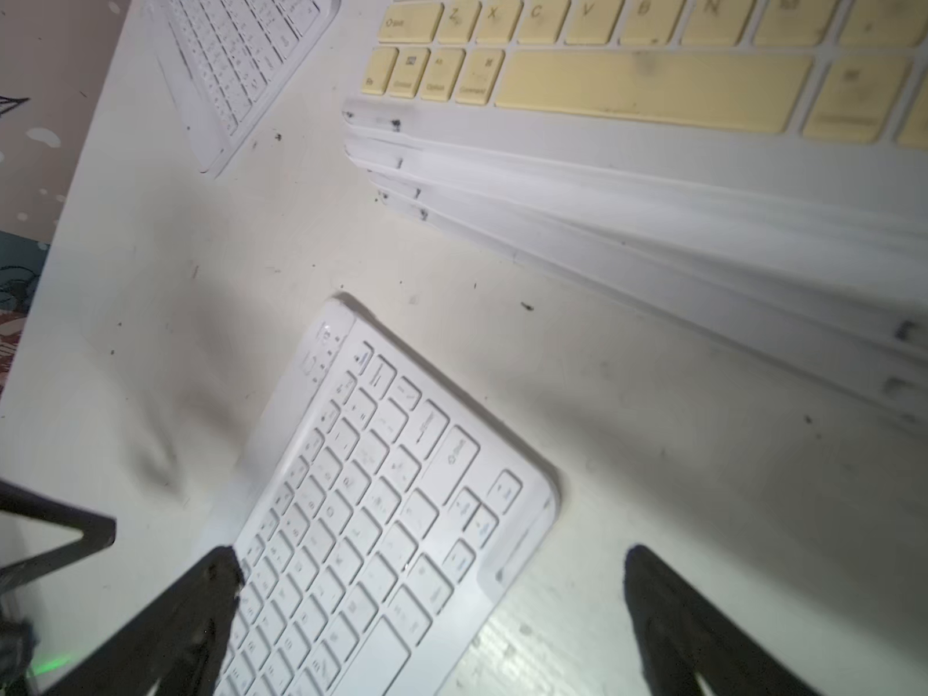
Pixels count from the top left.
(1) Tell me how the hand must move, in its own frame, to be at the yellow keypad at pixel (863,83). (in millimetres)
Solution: right 98 mm, then up 98 mm, then forward 43 mm
